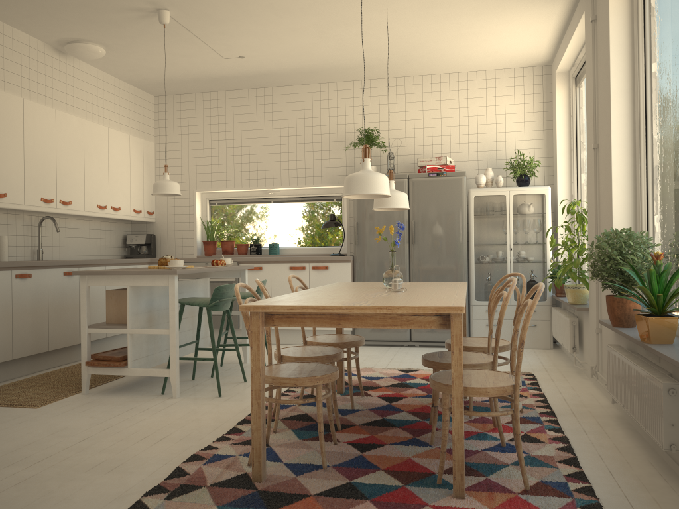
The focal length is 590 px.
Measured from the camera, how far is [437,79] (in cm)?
639

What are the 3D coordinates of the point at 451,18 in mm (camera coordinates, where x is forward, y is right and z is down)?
(4872, 931, -1923)

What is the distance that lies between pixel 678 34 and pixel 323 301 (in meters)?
2.23

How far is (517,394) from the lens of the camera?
237 centimetres

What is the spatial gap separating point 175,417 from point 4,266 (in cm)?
204

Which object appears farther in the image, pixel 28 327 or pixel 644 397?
pixel 28 327

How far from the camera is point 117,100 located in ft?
21.0

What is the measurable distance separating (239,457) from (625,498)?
163cm

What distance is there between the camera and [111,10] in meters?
4.62

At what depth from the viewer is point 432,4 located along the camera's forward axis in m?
4.61

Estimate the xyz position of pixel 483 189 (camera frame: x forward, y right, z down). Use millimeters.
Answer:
(5843, 1433, -606)

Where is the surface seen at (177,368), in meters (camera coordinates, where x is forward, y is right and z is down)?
(3.96, -1.09, 0.80)

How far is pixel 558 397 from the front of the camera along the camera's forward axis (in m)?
3.83

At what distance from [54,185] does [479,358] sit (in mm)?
4255

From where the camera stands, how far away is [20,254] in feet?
17.8

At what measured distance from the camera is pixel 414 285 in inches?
140

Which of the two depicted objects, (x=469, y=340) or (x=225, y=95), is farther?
(x=225, y=95)

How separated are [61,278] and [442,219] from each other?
3571 mm

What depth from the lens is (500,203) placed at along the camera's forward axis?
19.0 ft

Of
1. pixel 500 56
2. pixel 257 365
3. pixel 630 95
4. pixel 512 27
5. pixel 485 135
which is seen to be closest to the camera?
pixel 257 365

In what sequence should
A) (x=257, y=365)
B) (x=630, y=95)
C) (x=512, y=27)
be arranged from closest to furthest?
(x=257, y=365) → (x=630, y=95) → (x=512, y=27)

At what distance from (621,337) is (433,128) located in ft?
11.6

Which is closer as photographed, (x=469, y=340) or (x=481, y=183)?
(x=469, y=340)
